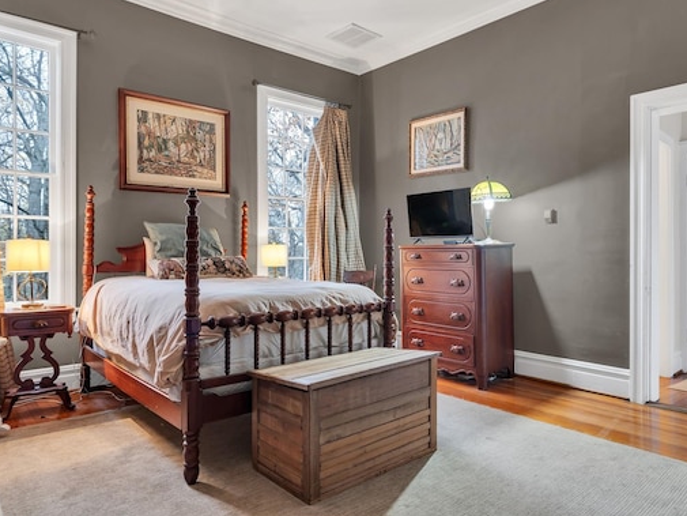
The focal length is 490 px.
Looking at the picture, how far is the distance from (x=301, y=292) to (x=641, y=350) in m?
2.47

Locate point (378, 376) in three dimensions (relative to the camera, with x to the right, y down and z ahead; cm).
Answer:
(17, 56, 234)

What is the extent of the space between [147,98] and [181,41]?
2.18 ft

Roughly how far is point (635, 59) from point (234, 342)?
11.1 ft

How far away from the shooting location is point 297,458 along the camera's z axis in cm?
214

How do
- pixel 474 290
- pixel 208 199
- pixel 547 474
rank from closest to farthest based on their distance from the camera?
pixel 547 474 → pixel 474 290 → pixel 208 199

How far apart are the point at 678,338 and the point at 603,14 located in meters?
2.87

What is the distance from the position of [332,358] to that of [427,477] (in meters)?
0.74

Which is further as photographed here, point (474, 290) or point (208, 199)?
point (208, 199)

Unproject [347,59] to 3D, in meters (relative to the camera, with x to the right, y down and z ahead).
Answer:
(0.05, -2.23, 5.55)

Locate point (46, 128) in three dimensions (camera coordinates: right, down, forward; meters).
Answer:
(-2.28, -0.99, 3.91)

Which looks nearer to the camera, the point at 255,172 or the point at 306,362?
the point at 306,362

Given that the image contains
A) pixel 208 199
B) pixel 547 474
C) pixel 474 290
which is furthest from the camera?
pixel 208 199

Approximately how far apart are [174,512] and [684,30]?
411 centimetres

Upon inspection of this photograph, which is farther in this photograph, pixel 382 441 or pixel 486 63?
pixel 486 63

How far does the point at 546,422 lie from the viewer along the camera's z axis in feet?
10.0

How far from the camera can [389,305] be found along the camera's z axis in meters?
3.15

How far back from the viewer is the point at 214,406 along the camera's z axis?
239 cm

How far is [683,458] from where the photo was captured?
248 centimetres

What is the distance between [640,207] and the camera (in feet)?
11.2

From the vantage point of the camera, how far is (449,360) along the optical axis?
13.2 feet

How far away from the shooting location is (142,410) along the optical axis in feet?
11.2

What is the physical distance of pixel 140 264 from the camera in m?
4.15
